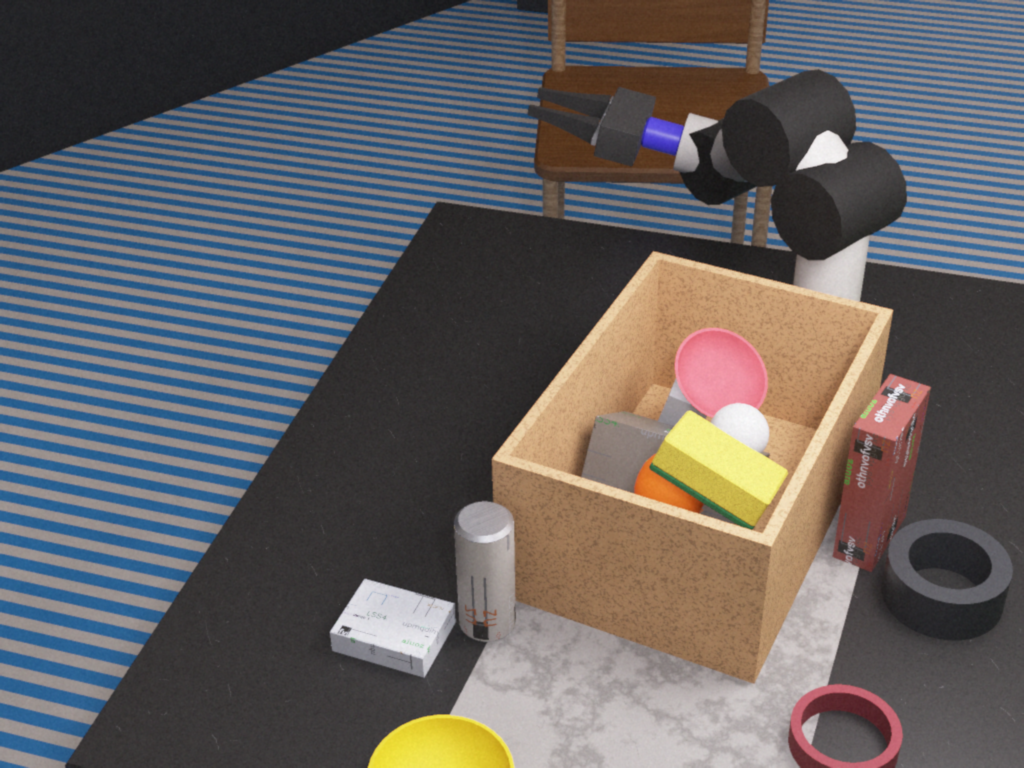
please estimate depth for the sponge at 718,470 4.3 feet.
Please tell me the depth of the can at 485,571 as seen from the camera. 4.3 feet.
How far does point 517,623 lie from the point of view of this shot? 4.6 feet.
